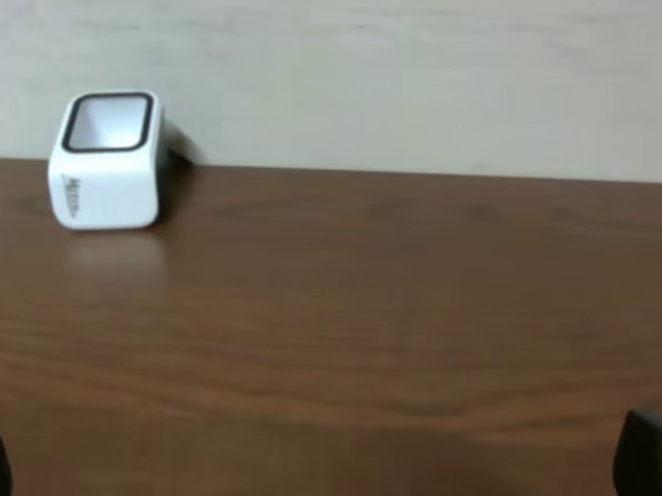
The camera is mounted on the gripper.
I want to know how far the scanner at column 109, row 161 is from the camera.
About 47.4 centimetres

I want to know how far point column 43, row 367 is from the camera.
About 35.1 centimetres

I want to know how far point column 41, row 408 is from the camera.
About 32.3 centimetres

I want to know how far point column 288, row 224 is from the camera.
About 51.0 centimetres

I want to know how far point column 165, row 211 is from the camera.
About 53.0 centimetres

